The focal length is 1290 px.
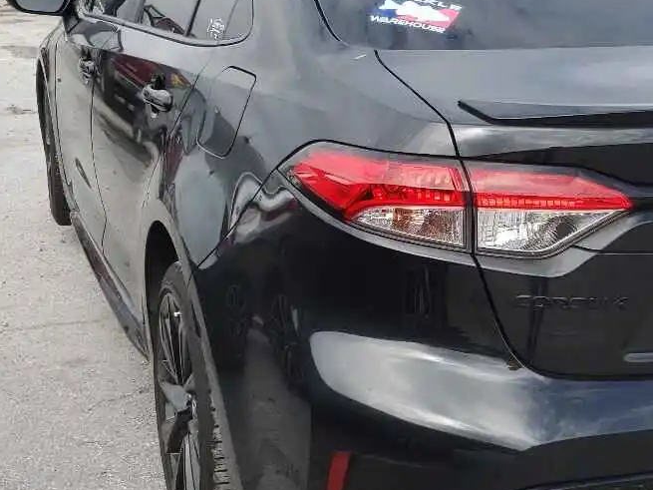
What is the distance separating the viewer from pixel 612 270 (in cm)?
218

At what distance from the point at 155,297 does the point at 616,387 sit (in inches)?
56.3

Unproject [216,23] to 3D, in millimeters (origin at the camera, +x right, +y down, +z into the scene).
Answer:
(-264, -539, 3196)

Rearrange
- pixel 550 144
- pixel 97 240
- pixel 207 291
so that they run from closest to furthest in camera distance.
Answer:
1. pixel 550 144
2. pixel 207 291
3. pixel 97 240

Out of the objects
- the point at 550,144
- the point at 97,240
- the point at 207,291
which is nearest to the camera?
the point at 550,144

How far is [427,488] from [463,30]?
97 cm

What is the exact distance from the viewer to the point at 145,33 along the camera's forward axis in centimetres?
376

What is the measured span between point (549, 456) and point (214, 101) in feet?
3.84

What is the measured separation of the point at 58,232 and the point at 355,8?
374 centimetres

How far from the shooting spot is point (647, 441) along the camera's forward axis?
2.23m

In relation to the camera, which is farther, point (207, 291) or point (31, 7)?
point (31, 7)

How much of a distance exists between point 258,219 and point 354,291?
1.02ft

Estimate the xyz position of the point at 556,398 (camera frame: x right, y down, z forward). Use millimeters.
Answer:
(401, 268, 2226)

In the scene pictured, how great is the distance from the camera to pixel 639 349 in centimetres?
224

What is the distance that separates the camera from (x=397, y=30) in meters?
2.68

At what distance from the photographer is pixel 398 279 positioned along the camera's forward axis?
7.43ft

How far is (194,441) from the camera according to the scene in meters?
3.05

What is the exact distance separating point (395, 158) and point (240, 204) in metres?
0.46

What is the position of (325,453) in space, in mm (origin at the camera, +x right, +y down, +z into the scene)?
(-1, 385, 2399)

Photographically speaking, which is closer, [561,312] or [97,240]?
[561,312]

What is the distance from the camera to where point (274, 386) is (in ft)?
8.19

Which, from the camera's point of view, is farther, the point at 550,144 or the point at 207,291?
the point at 207,291

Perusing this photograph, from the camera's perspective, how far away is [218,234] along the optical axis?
269 cm
